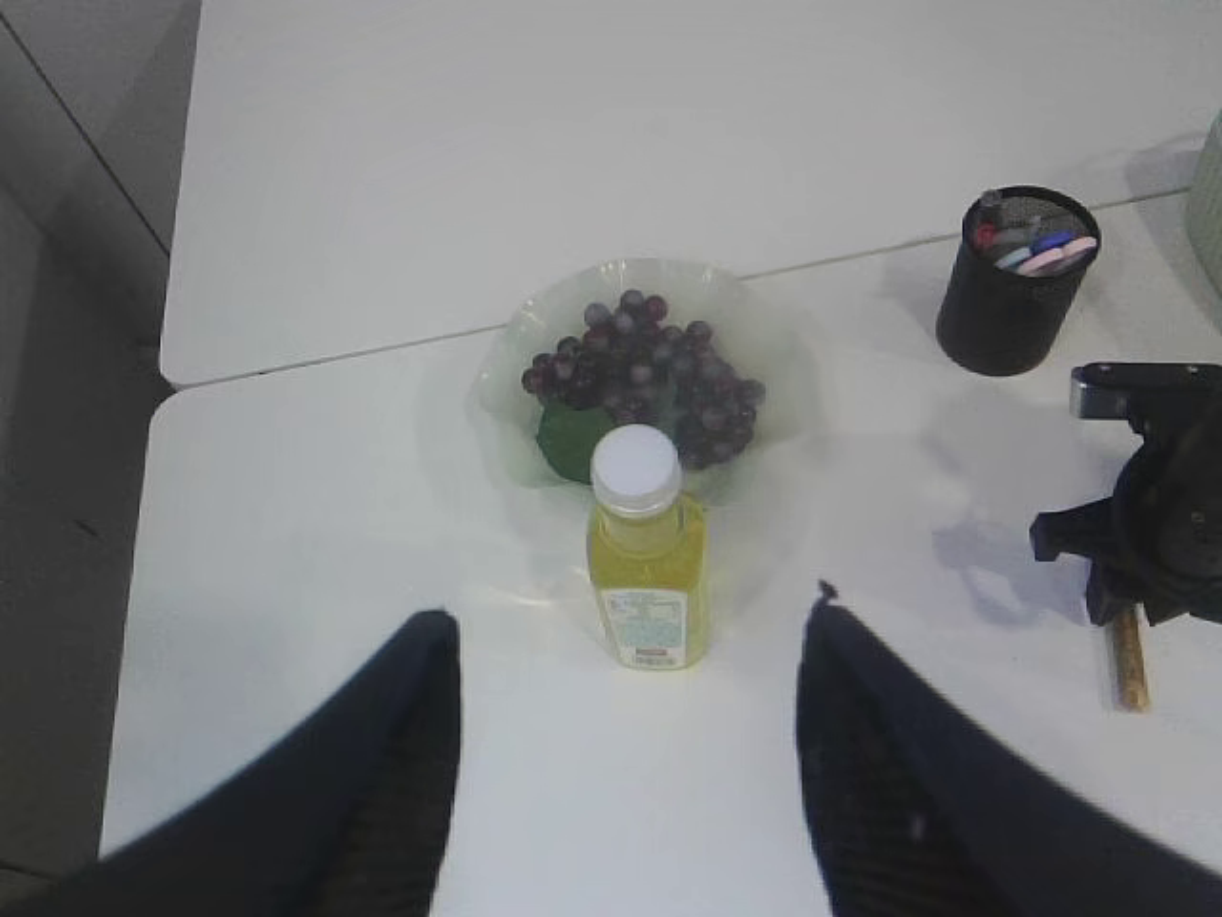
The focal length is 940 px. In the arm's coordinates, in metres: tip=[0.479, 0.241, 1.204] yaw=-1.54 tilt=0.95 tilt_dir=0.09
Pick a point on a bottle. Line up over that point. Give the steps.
Bottle: at (646, 556)
Spot straight below the gripper: below the image
Offset right in the image: about -0.012 m
Offset up in the image: about 0.157 m
Image right, in the arm's axes = (cos(yaw), sin(yaw)) = (cos(-1.54), sin(-1.54)) = (0.031, -1.000)
Image up, in the arm's axes = (-sin(yaw), cos(yaw)) = (1.000, 0.031)
Move = offset right * image right + offset up * image up = -0.012 * (0.031, -1.000) + 0.157 * (1.000, 0.031) = (0.157, 0.017) m
New position = tip + move = (0.479, 0.241) + (0.157, 0.017) = (0.636, 0.258) m
Distance to move = sqrt(0.157^2 + 0.017^2) = 0.158 m
Lined up before moving (within 0.02 m)? 0.158 >= 0.02, so no
